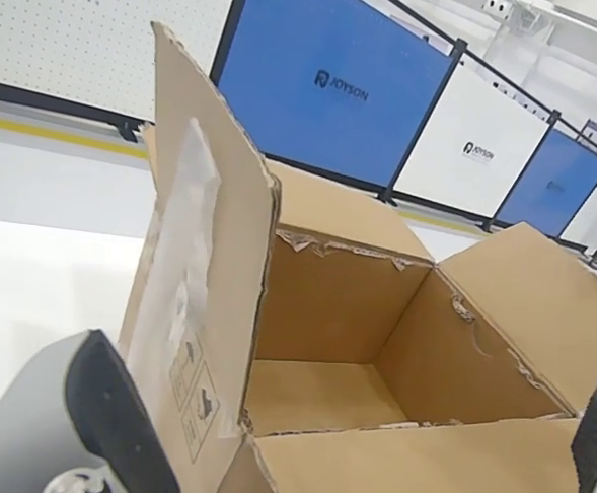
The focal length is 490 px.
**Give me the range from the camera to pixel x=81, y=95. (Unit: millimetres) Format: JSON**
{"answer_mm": 2434}

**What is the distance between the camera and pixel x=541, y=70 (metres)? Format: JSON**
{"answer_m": 5.958}

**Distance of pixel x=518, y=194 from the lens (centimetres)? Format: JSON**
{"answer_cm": 428.9}

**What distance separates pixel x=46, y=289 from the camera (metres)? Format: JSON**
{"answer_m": 0.499}

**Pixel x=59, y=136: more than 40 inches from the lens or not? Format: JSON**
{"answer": true}

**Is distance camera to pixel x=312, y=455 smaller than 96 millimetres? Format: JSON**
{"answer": false}

